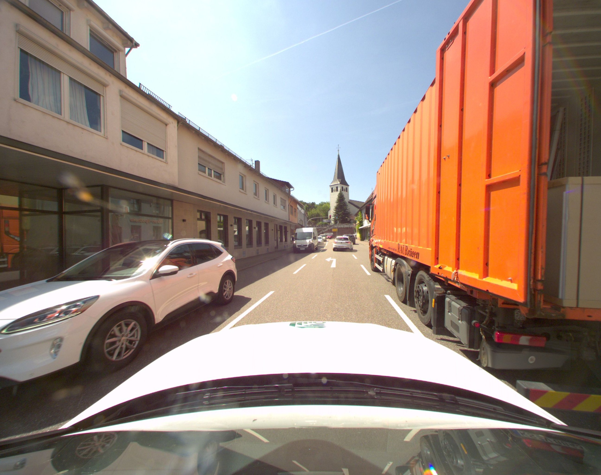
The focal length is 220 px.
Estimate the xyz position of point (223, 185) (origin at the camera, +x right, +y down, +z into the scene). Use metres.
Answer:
(-5.03, -3.12, 13.96)

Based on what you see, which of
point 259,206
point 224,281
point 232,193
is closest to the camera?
point 224,281

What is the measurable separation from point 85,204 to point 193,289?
10043 millimetres

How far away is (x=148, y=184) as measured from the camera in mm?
7192

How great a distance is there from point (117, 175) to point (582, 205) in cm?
879

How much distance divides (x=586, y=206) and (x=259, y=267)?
11.8m

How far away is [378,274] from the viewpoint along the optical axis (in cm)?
871

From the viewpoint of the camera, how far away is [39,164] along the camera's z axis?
16.8ft

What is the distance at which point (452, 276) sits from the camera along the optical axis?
7.83 ft

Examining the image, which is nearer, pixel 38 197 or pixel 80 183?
pixel 80 183

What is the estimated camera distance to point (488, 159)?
200 cm

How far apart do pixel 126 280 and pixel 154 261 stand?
1863 mm

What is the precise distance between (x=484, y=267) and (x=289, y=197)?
1107 inches

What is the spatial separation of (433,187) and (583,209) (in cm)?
131

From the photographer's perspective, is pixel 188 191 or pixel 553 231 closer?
pixel 553 231

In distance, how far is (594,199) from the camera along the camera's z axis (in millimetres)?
1618

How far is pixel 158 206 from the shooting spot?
9.21 meters

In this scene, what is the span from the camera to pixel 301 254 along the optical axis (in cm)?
1973

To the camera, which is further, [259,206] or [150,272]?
[259,206]

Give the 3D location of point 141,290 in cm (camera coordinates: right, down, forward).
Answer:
(-227, 75, 313)

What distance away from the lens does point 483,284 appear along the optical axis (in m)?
1.96

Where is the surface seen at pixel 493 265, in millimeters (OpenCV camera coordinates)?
(1598, 249, 1900)

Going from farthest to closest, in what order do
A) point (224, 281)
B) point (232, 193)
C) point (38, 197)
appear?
point (232, 193)
point (38, 197)
point (224, 281)
